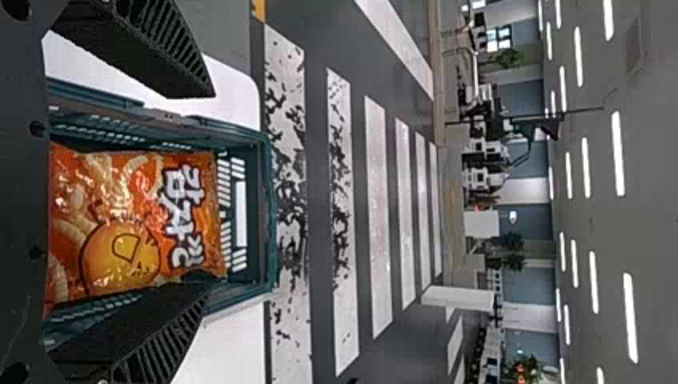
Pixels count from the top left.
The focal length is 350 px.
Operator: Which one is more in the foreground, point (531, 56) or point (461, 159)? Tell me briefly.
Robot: Point (461, 159), I think.
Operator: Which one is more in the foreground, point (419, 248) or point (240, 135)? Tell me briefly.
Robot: Point (240, 135), I think.
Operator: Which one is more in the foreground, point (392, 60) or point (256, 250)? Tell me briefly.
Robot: Point (256, 250), I think.
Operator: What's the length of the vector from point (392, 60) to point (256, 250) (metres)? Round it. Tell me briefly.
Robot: roughly 4.0 metres
